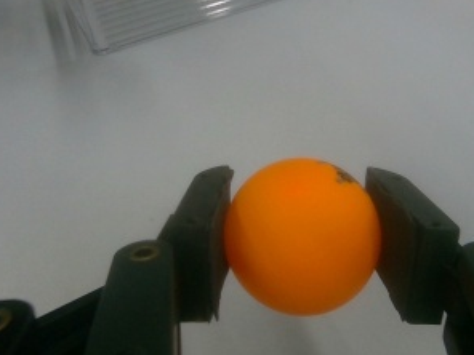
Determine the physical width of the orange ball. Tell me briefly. I'd put it at 3.6cm.
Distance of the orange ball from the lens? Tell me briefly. Approximately 7.3cm.
